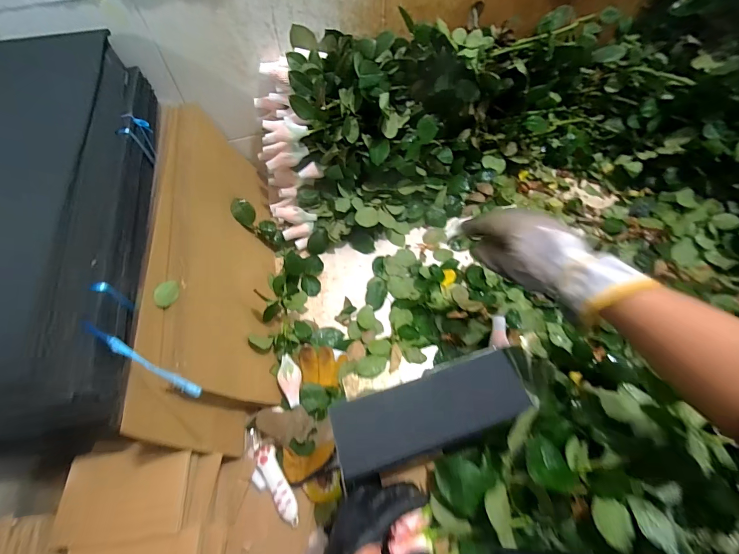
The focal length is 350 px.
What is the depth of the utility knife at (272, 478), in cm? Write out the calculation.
Opposite edges: (251, 428), (292, 526)
True size across the view ≈ 15.5 cm
Apparent size = √((292 - 251)² + (526 - 428)²) = 106 px
Depth = focal length × true size / apparent size = 350 × 15.5 / 106 = 51.2 cm
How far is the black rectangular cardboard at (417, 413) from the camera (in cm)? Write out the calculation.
Opposite edges: (335, 448), (528, 376)
True size across the view ≈ 23.3 cm
Apparent size = √((528 - 335)² + (448 - 376)²) = 206 px
Depth = focal length × true size / apparent size = 350 × 23.3 / 206 = 39.6 cm
